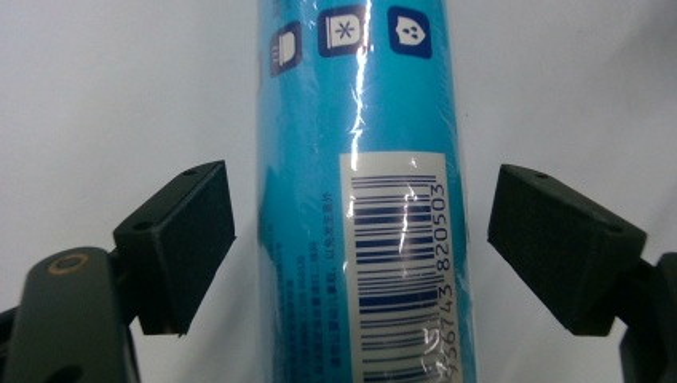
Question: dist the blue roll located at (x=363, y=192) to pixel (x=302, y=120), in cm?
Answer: 2.1 cm

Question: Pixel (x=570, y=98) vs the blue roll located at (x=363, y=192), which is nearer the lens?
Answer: the blue roll located at (x=363, y=192)

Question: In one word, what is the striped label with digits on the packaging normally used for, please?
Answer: Scanning

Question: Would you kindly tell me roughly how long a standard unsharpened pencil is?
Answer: A standard unsharpened pencil is about 19 centimetres long.

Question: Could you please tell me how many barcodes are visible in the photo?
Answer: One barcode

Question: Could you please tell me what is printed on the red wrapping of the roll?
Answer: The wrapping is blue, not red.

